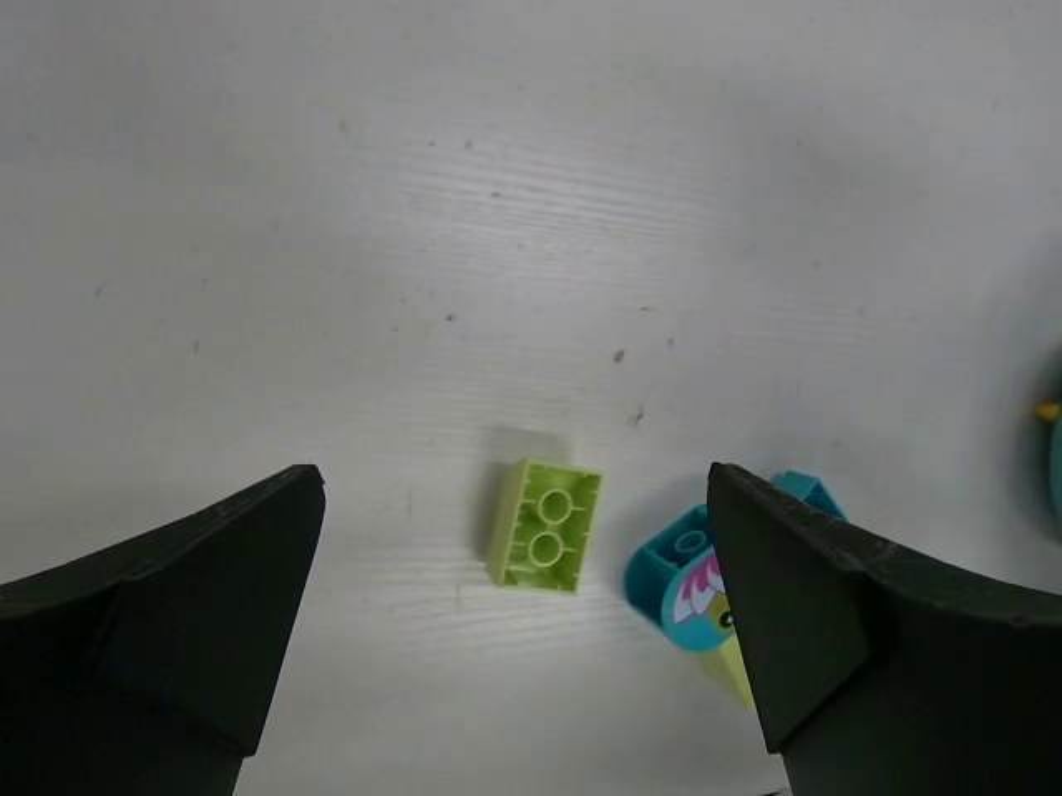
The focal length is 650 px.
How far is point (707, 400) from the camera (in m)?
0.28
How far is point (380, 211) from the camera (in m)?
0.23
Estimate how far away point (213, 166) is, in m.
0.21
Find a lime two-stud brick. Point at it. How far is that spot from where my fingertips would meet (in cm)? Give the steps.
Where the fingertips would meet: pixel (510, 478), depth ≈ 14.9 cm
Lime two-stud brick: pixel (540, 539), depth ≈ 24.3 cm
Forward = object depth − fingertip depth = 24.3 − 14.9 = 9.4 cm
Right of the fingertips ≈ 0.7 cm
Down from the fingertips ≈ 3.3 cm
Straight-line distance = √(forward² + right² + down²) = √(9.4² + 0.7² + 3.3²) = 10.0 cm
